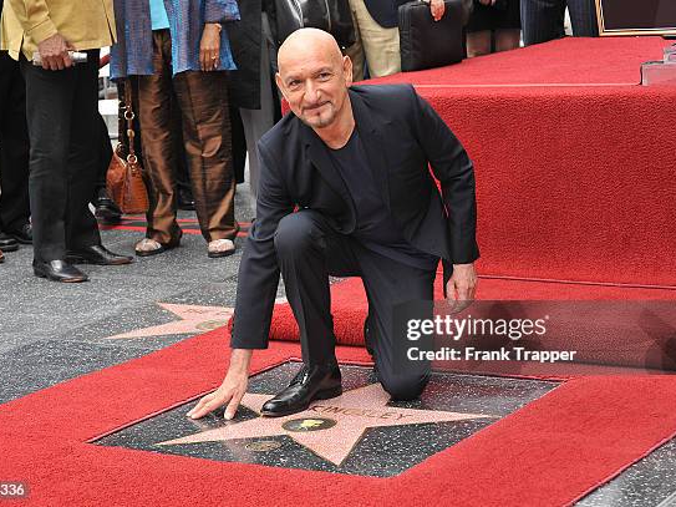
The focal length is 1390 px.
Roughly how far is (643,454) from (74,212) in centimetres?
358

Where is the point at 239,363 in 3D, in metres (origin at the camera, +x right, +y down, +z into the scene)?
(-0.26, 0.29, 3.66)

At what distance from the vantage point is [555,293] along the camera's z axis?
4374 millimetres

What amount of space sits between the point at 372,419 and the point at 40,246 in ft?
8.80

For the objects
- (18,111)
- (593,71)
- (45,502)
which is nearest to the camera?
(45,502)

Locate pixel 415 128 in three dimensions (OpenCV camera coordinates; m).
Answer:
(0.21, -0.34, 3.75)

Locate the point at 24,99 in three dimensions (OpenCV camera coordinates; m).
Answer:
(-1.53, -0.76, 6.79)

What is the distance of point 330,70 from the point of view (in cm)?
357

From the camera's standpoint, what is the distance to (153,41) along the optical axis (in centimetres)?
616

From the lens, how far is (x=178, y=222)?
24.0ft

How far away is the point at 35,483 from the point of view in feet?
10.4

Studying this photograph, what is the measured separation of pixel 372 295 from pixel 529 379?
1.64 feet

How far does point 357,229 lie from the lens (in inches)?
152

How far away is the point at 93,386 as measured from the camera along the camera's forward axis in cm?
407

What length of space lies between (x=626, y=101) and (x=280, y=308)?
1284 mm

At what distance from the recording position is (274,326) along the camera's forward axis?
14.8 ft

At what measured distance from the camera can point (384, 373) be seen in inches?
151

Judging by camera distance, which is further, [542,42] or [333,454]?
[542,42]

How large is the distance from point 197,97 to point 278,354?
214 centimetres

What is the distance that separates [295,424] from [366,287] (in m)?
0.53

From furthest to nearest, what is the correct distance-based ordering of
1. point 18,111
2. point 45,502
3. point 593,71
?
1. point 18,111
2. point 593,71
3. point 45,502

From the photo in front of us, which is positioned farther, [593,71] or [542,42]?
[542,42]

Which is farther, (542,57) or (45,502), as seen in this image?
(542,57)
